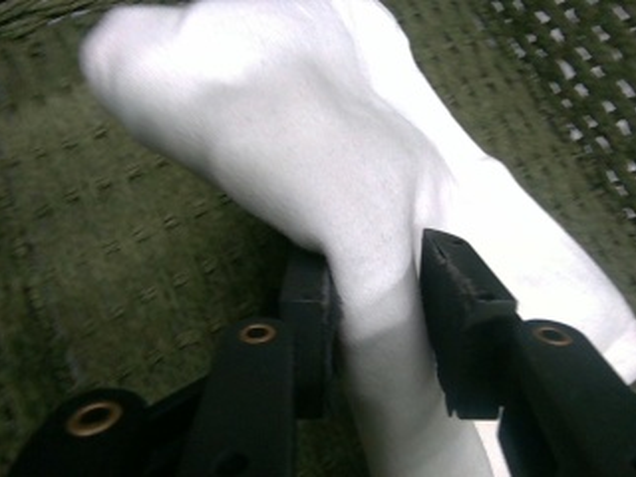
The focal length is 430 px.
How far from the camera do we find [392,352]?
8.6 cm

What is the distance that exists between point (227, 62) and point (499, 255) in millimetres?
111

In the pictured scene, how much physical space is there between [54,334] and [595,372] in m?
0.185

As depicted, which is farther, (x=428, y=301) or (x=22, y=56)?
(x=22, y=56)

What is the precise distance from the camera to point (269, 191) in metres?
0.084

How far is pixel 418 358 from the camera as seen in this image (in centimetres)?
8.8

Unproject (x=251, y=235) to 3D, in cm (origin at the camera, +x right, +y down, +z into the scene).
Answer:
(-2.9, -0.1, 18.9)

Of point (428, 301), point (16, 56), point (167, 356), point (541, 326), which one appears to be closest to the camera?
point (541, 326)

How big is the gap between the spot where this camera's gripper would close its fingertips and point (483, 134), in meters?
0.131

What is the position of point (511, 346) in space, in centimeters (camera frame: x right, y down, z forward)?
(3.2, 1.8, 6.9)

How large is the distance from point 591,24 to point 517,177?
70mm

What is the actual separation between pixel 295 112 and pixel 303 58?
0.049 ft

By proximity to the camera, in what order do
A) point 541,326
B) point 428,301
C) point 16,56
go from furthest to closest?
point 16,56
point 428,301
point 541,326

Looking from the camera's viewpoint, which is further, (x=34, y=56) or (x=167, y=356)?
(x=34, y=56)

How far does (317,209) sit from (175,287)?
11.8 cm

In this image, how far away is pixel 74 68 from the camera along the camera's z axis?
0.207 m

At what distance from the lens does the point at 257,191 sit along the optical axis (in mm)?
85

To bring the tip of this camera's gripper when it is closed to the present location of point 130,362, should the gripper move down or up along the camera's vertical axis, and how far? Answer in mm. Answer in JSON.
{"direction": "down", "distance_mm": 42}

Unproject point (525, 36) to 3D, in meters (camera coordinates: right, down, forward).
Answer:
(0.105, -0.102, 0.211)

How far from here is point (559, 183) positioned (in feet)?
0.668

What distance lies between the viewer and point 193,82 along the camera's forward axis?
0.081 metres

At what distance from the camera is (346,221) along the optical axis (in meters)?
0.084

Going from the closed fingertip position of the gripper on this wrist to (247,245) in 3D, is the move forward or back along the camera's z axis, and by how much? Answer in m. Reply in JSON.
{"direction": "forward", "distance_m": 0.075}

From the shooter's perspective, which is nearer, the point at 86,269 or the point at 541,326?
the point at 541,326

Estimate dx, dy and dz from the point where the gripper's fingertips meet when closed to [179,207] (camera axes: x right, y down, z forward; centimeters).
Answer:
(-7.5, -2.1, 7.8)

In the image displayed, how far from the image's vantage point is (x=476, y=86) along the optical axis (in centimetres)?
21.6
